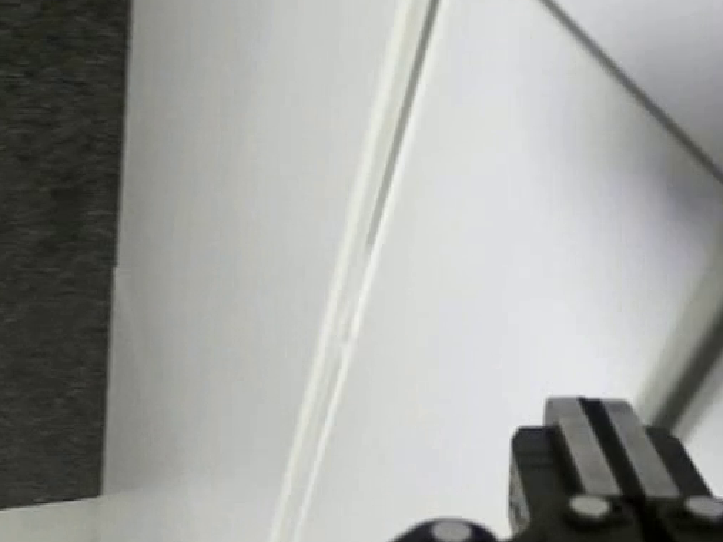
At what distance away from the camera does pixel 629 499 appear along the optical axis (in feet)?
0.433

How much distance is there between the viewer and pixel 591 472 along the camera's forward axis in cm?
14.1

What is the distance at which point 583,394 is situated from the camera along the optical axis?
32.4 centimetres

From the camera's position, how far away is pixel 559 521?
0.127 metres

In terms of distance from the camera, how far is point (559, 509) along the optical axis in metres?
0.130
